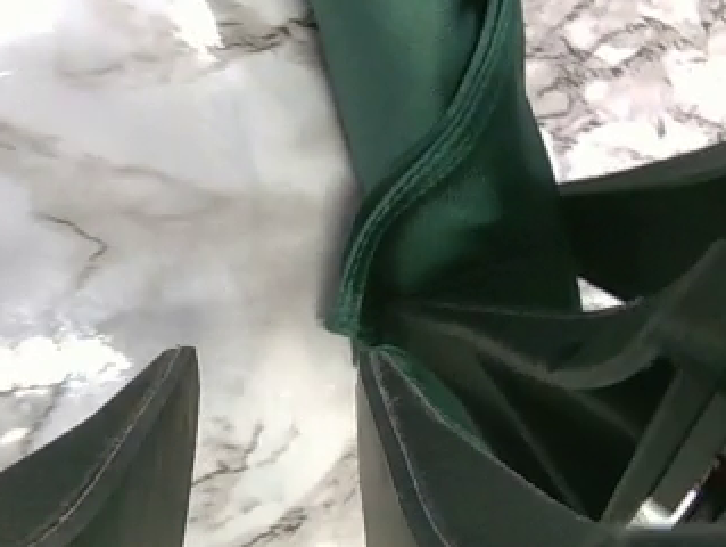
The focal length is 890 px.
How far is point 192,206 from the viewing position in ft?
0.659

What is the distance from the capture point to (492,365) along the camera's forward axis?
20.0cm

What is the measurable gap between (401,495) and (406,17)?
0.425 feet

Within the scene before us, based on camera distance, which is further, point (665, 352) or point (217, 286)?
point (217, 286)

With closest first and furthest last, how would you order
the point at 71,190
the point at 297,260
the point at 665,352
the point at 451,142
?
the point at 665,352
the point at 71,190
the point at 451,142
the point at 297,260

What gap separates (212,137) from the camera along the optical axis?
0.201 m

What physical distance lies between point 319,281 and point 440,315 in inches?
1.40

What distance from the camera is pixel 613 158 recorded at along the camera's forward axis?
0.988 feet

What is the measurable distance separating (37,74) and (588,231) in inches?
5.57

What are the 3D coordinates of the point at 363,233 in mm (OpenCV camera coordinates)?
(0, -10, 214)

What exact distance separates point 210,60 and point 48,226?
0.170 feet

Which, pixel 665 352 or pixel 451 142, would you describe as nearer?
pixel 665 352

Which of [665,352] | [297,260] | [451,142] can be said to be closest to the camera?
[665,352]

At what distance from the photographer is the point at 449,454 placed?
101 mm

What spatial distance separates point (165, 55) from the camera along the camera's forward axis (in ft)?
0.624

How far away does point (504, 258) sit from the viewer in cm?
22.0

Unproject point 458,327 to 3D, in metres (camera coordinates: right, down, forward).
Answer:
(0.022, 0.012, 0.205)

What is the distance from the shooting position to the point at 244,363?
8.60 inches

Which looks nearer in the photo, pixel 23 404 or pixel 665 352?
pixel 665 352

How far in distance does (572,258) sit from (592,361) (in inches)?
3.26

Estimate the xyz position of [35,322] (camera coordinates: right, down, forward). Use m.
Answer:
(-0.068, 0.010, 0.181)

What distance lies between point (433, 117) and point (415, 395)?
0.093 m

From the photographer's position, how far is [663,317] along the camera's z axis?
0.133m
